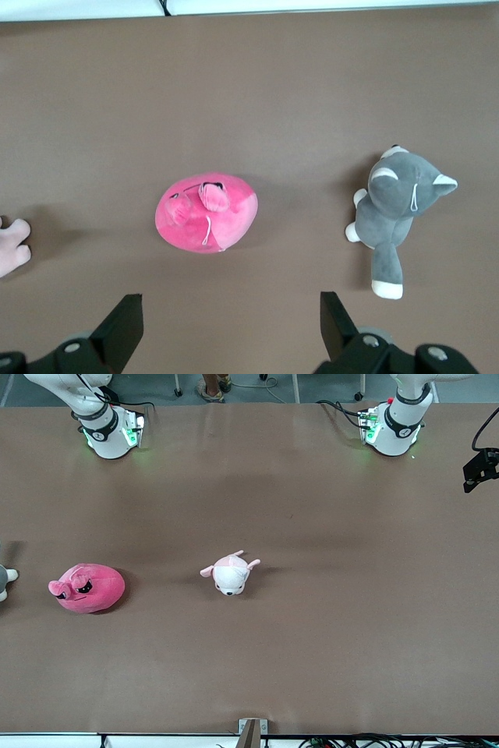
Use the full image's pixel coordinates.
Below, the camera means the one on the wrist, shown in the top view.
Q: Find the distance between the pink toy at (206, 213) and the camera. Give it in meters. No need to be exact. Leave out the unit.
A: 0.48
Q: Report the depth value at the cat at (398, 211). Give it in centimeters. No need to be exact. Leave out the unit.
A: 51
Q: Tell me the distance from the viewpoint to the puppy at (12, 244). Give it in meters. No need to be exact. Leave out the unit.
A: 0.60
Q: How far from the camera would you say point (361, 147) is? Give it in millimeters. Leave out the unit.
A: 633
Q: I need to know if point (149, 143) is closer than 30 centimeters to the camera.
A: no
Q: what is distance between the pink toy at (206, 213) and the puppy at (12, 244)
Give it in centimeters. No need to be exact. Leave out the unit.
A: 43
